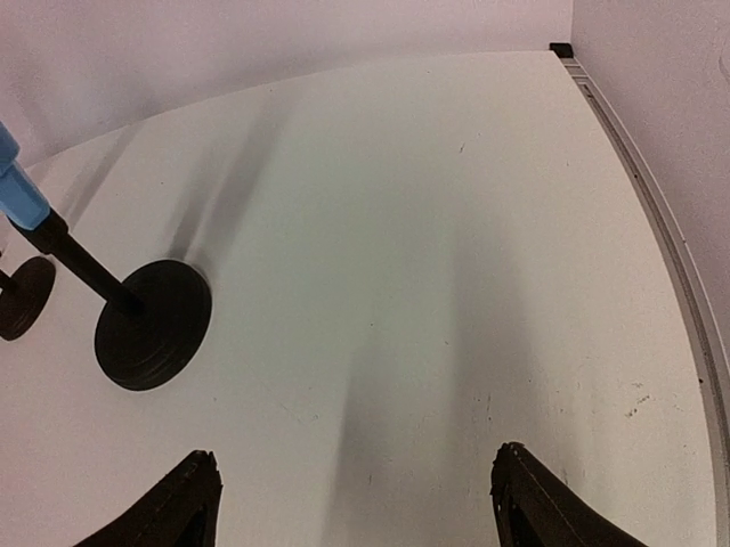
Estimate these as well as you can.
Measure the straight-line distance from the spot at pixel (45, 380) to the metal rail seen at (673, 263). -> 20.7 in
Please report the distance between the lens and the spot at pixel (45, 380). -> 10.8 in
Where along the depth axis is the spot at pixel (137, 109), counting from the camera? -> 21.6 in
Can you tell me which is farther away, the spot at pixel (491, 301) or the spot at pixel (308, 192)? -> the spot at pixel (308, 192)
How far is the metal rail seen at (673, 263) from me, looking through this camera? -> 8.4 in
